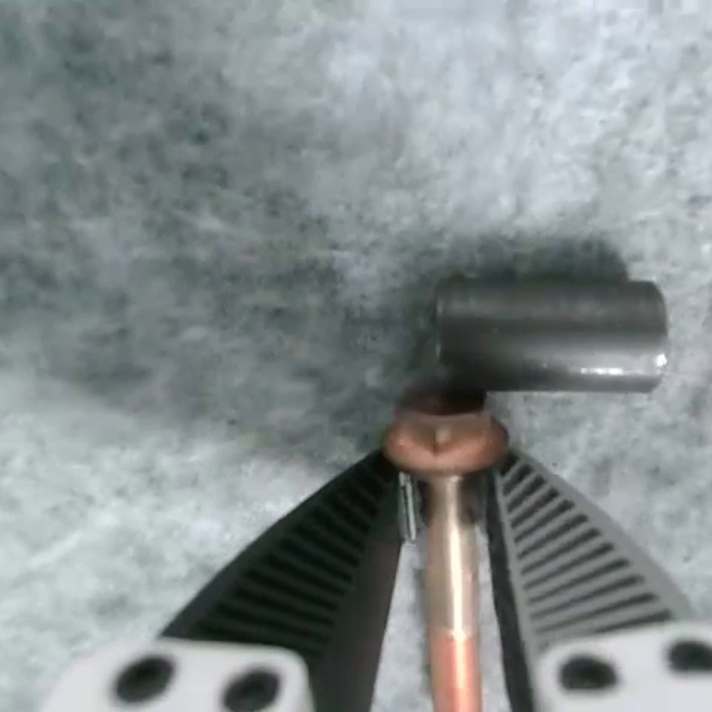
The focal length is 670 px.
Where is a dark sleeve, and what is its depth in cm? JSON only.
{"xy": [554, 335], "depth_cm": 9.8}
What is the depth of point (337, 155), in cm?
10.0
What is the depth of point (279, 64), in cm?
9.6
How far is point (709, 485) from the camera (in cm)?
11.9
